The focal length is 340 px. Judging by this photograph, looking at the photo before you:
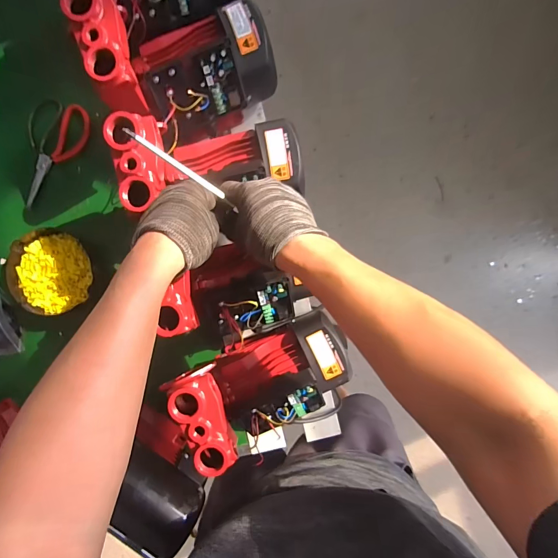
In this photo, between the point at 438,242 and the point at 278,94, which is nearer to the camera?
the point at 278,94

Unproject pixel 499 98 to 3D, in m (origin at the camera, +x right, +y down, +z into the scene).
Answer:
(0.773, -0.631, 1.375)

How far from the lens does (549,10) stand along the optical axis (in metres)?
1.40

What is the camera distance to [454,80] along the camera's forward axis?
139.4 centimetres

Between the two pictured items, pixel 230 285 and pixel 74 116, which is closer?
pixel 230 285

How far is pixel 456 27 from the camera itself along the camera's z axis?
4.674 feet

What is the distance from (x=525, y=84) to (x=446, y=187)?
1.382ft

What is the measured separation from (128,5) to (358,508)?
689 millimetres

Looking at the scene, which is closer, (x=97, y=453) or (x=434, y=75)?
(x=97, y=453)

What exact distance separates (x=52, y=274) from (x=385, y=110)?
4.181 feet

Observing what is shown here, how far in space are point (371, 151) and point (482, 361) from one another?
1226mm

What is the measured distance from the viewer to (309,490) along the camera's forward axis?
0.35m

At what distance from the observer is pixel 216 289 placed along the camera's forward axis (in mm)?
472

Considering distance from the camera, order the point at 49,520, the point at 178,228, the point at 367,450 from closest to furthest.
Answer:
1. the point at 49,520
2. the point at 178,228
3. the point at 367,450

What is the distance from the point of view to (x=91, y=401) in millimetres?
239

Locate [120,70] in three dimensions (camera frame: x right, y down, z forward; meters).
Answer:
(-0.184, -0.235, 0.394)

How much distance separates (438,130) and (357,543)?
1.42 meters

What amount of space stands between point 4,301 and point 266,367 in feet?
1.57

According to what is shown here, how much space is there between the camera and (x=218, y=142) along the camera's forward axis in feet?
1.67

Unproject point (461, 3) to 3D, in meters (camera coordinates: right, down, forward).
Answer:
(0.656, -0.998, 1.435)

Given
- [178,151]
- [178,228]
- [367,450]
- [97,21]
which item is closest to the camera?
[178,228]

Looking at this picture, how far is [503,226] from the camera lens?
1.40 m

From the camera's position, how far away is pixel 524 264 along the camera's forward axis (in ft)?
4.56
